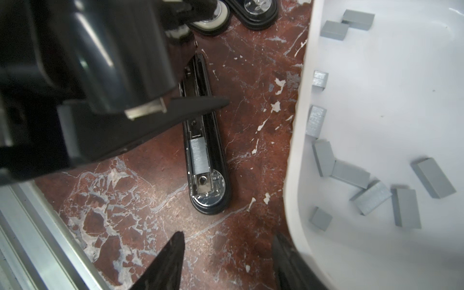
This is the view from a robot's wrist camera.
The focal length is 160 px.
If I widen the canvas only on the side opposite where the grey staple strip at (403,198) lies relative to the gripper, do I extend the left or right edge? -> left
If this photo were flipped top-to-bottom, on which side would the white tub at (392,98) appear, right or left? -> right
If the grey staple strip at (403,198) switched sides relative to the gripper, would it end up on the camera's left? -> yes
